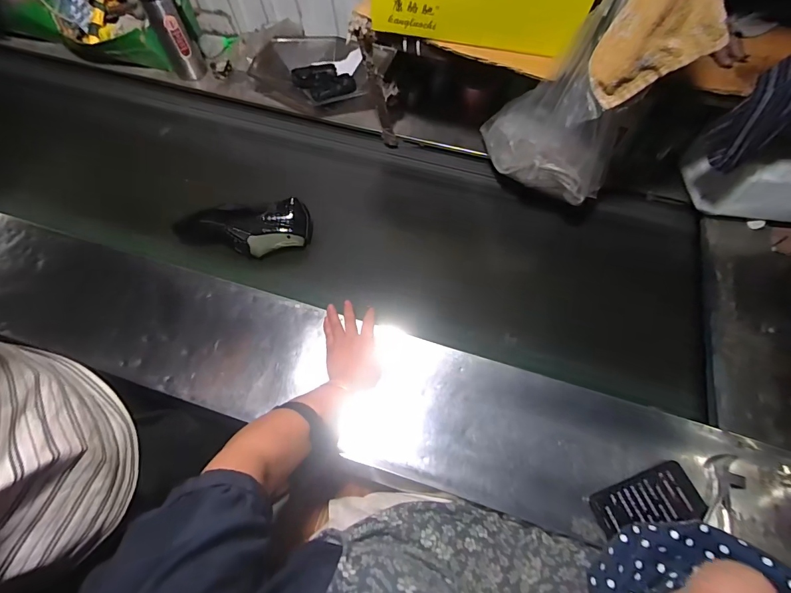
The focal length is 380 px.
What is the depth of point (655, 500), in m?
0.573
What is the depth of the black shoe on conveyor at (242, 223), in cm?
79.1
